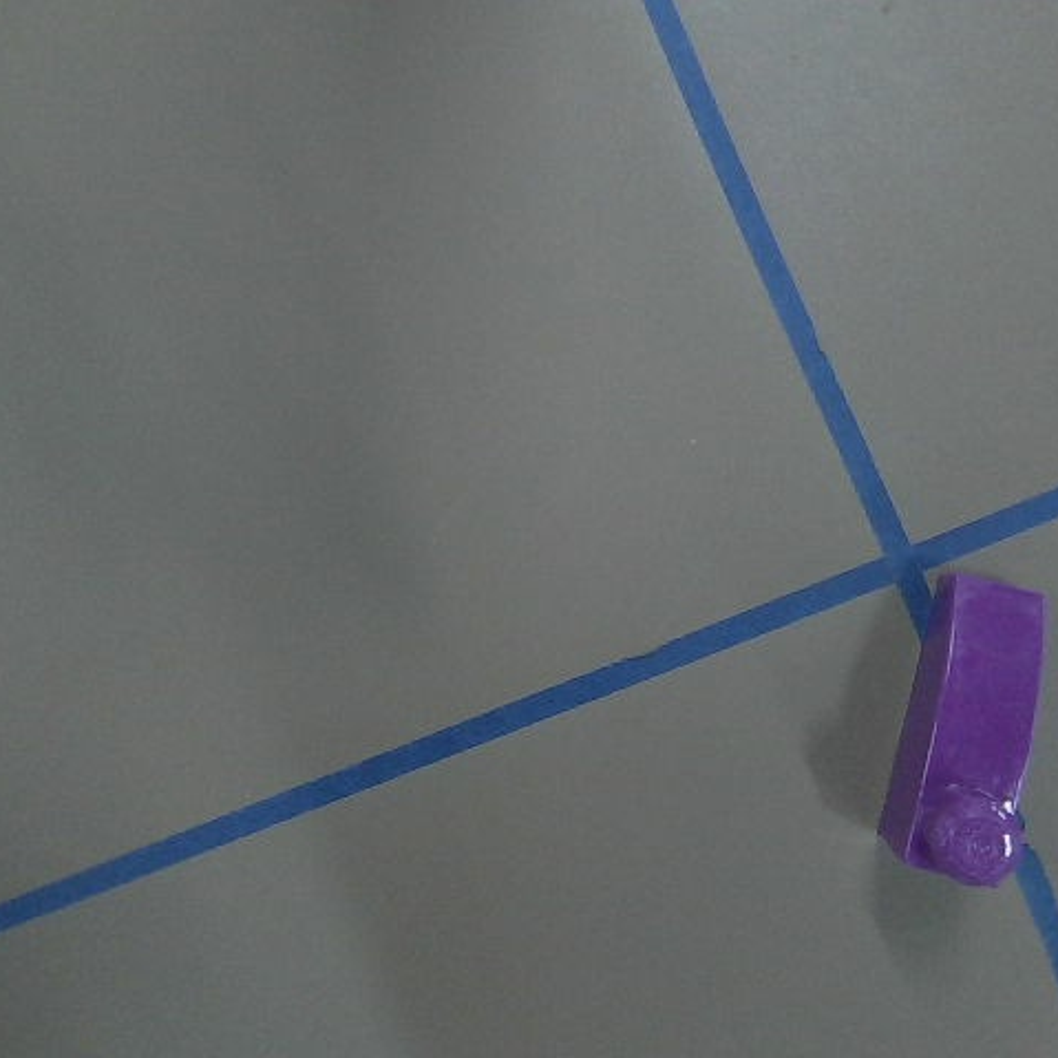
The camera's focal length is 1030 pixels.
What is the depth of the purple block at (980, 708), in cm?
33.3
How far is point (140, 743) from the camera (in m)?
0.379
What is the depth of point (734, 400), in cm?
36.9
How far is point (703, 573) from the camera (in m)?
0.368
